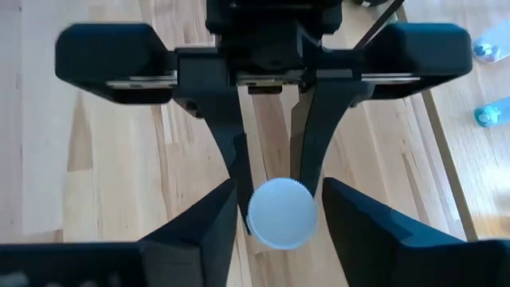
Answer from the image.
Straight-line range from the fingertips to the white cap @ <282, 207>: 13 mm.
